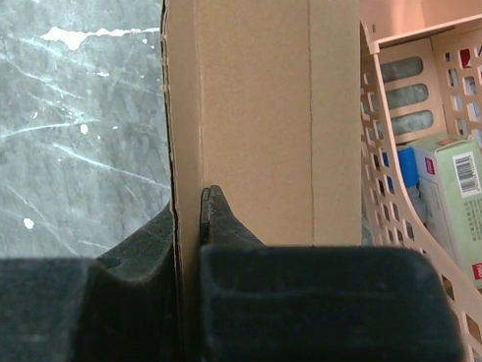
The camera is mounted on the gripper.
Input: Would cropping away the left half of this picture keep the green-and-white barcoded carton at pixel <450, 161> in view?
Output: yes
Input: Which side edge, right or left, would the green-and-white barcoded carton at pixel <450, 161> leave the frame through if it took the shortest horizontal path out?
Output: right
